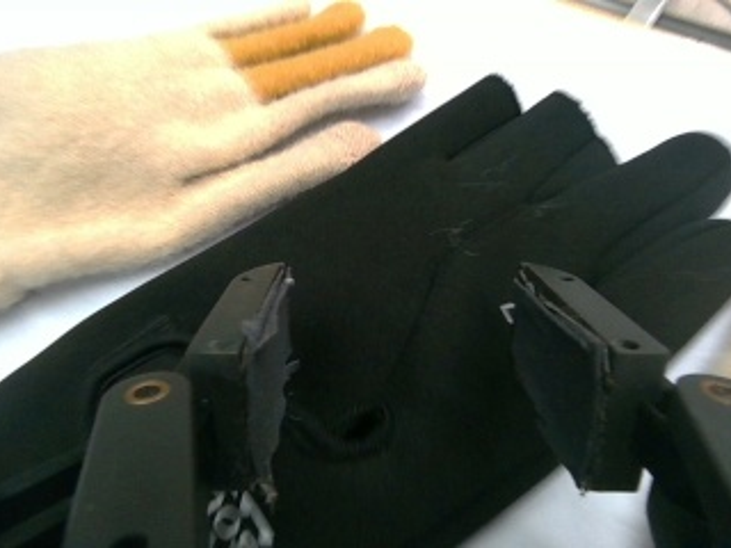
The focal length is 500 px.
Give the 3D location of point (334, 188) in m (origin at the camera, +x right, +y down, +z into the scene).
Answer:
(-0.009, -0.026, 0.150)

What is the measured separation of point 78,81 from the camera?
0.458 feet

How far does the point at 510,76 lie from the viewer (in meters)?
0.191

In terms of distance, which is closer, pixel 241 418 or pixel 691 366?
pixel 241 418

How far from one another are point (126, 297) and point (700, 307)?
0.457 feet

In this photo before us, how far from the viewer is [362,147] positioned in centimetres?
15.9

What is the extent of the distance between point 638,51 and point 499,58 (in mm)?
59

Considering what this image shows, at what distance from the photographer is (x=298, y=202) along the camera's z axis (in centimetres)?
14.9

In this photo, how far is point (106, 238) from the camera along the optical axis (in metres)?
0.135

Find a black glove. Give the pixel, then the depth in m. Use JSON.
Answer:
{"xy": [414, 309], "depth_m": 0.124}

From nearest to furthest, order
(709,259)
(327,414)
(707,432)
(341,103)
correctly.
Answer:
1. (707,432)
2. (327,414)
3. (709,259)
4. (341,103)

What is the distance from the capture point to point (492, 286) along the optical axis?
128mm

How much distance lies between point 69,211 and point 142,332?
0.172 ft

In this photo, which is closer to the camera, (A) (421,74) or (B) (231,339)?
(B) (231,339)

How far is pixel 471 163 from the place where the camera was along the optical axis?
158 millimetres

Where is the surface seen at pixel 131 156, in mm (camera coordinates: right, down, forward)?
(-66, -33, 139)

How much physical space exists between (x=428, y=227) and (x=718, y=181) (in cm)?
9.8

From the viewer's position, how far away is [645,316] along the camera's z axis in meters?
0.123
